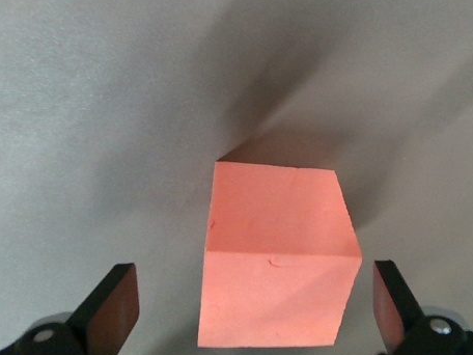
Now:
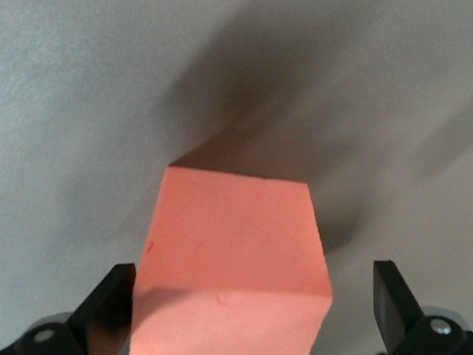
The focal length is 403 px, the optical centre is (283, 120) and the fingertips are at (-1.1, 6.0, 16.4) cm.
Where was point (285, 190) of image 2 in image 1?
[316, 175]
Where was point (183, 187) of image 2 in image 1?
[231, 177]
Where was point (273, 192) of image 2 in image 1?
[306, 177]
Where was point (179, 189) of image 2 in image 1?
[229, 179]
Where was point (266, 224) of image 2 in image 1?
[302, 203]
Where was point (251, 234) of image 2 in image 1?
[292, 211]
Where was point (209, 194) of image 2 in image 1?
[254, 182]
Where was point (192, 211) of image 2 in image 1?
[241, 195]
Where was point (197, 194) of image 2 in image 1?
[243, 182]
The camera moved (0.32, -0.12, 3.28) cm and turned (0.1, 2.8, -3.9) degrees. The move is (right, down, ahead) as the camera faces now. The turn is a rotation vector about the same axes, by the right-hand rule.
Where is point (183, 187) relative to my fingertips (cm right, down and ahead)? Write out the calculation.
Same point in image 1: (231, 177)
Lens distortion: small
Corrected for the turn = (231, 177) rotated by (-0.1, -2.8, 3.9) degrees = (207, 174)
Shift in x = 207 - 183 = 24 px
Pixels from centre = 207 - 283 = -76 px
Depth = (focal length * move right - pixels from centre * move ahead) / shift = (403 * 0.32 - (-76) * 3.28) / 24 = (128.96 - (-249.28)) / 24 = 378.24 / 24 = 15.8 cm
Right of the camera = (x - centre x) * depth / focal length = (183 - 283) * 15.8 / 403 = -3.9 cm
Down from the camera = (y - centre y) * depth / focal length = (187 - 120) * 15.8 / 403 = 2.6 cm
From the fingertips = (right, down, depth) - fingertips = (-3.9, 2.6, 15.8) - (-1.1, 6.0, 16.4) = (-2.8, -3.4, -0.6) cm
Would closing now pinch that exact spot? no
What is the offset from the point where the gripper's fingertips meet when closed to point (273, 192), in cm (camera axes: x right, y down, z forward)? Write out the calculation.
Same point in image 1: (306, 177)
Lens distortion: small
Corrected for the turn = (306, 177) rotated by (-0.1, -2.8, 3.9) degrees = (282, 178)
Shift in y = 178 - 192 = -14 px
Pixels from centre = 178 - 120 = 58 px
Depth = (focal length * move down - pixels from centre * move ahead) / shift = (403 * (-0.12) - 58 * 3.28) / (-14) = (-48.36 - 190.24) / (-14) = -238.6 / (-14) = 17.0 cm
Right of the camera = (x - centre x) * depth / focal length = (273 - 283) * 17.0 / 403 = -0.4 cm
Down from the camera = (y - centre y) * depth / focal length = (192 - 120) * 17.0 / 403 = 3.0 cm
From the fingertips = (right, down, depth) - fingertips = (-0.4, 3.0, 17.0) - (-1.1, 6.0, 16.4) = (0.7, -3.0, 0.6) cm
Would closing now pinch that exact spot? no
